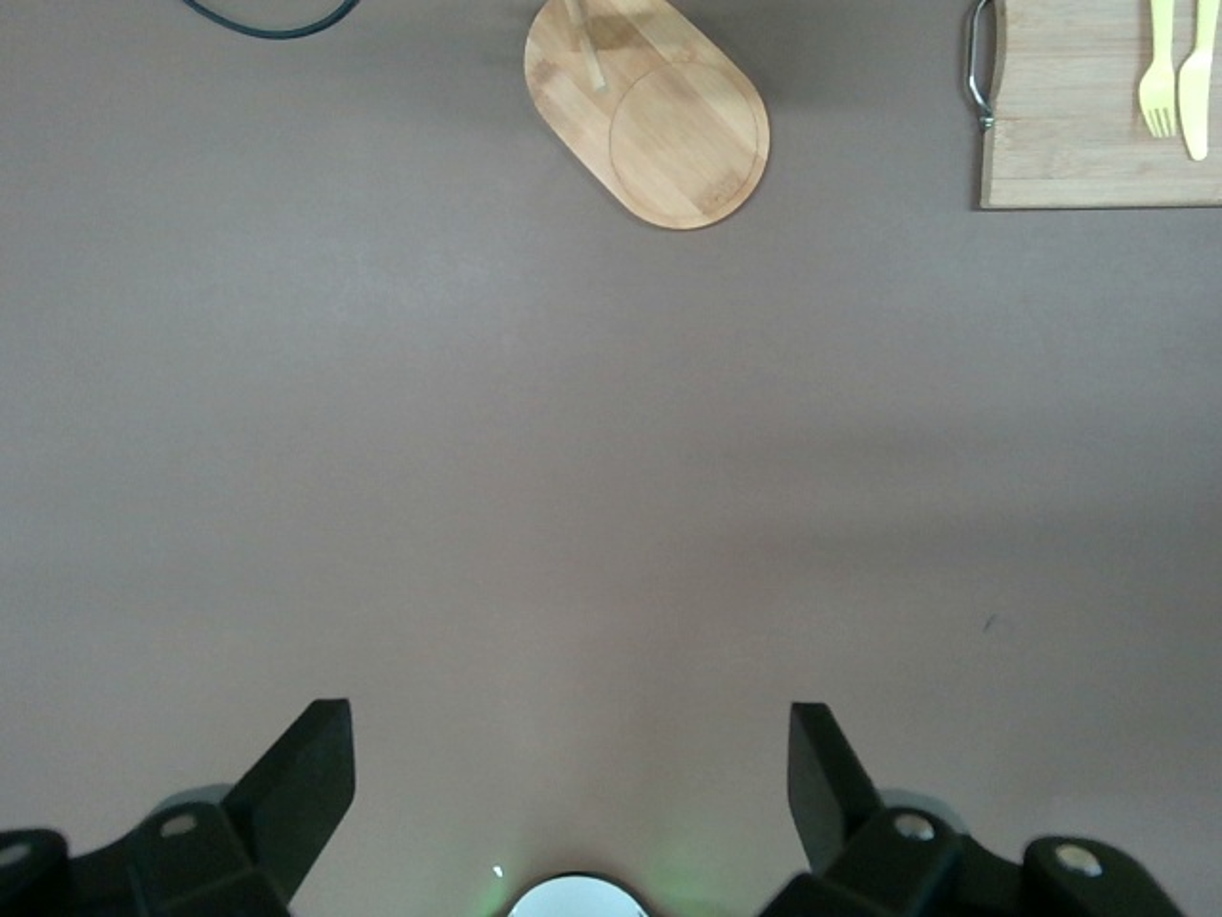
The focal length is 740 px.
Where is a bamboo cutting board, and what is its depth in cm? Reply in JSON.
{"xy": [673, 134], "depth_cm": 59.4}
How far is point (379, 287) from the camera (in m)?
0.629
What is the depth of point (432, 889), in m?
0.727
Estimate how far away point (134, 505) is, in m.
0.666
